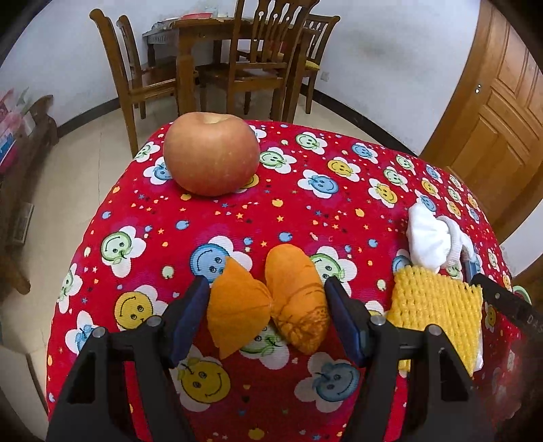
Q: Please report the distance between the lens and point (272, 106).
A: 44.3 inches
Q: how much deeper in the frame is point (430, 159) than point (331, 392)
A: 45.0 inches
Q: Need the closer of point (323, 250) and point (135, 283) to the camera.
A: point (135, 283)
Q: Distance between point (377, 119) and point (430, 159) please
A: 21.6 inches
